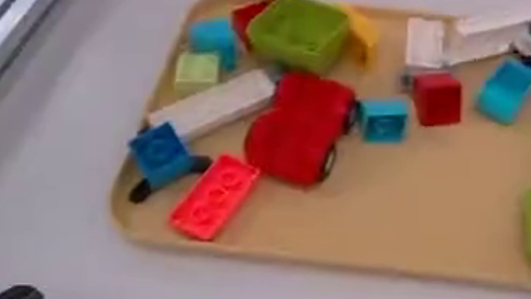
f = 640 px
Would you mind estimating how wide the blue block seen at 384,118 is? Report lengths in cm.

About 3.5 cm, judging by the image.

